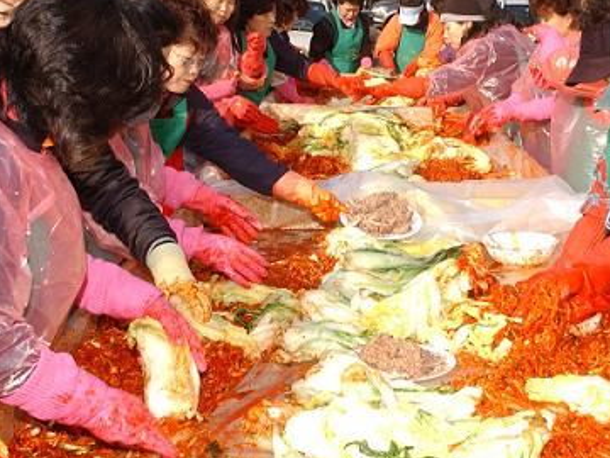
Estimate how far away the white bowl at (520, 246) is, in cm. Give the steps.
Endpoints: (483, 245), (558, 243)
True size ≈ 32.4 cm
Size in pixels = √((558 − 483)² + (245 − 243)²) = 75 px
Focal length ≈ 1000 px
Depth = focal length × true size ÷ size in pixels = 1000 × 32.4 ÷ 75 = 432.0 cm
